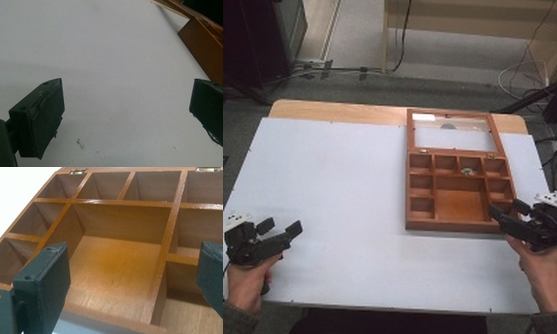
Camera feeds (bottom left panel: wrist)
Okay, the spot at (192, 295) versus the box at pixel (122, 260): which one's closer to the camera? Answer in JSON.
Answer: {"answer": "spot at (192, 295)"}
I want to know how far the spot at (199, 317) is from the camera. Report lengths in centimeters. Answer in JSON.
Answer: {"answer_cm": 17.2}
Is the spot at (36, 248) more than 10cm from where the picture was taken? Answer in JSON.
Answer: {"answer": true}
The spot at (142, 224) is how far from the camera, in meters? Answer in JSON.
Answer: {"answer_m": 0.225}
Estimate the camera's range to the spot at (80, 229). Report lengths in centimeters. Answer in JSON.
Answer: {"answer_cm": 26.8}
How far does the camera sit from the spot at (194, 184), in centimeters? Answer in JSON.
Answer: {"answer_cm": 23.4}
